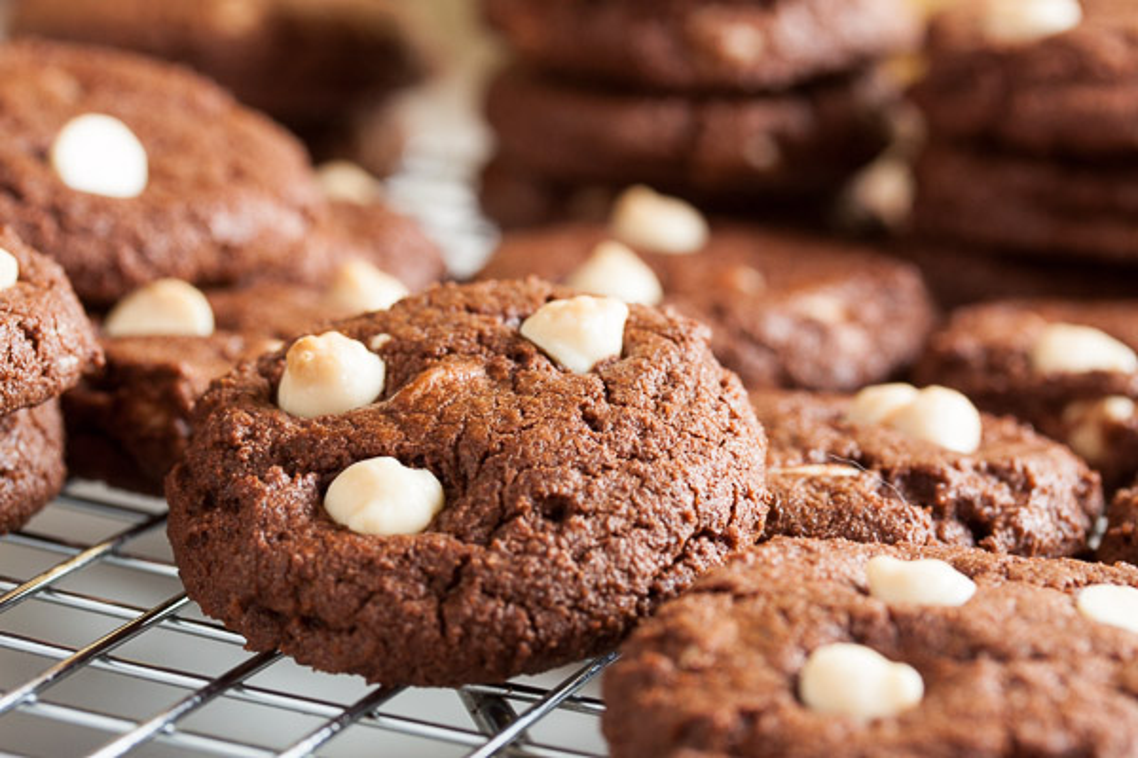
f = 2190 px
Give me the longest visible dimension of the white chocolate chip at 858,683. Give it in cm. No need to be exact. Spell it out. One centimetre.
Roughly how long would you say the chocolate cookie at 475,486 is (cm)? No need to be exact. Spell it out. Six centimetres.
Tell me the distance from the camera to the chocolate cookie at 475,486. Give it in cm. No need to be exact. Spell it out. Twenty-two centimetres.
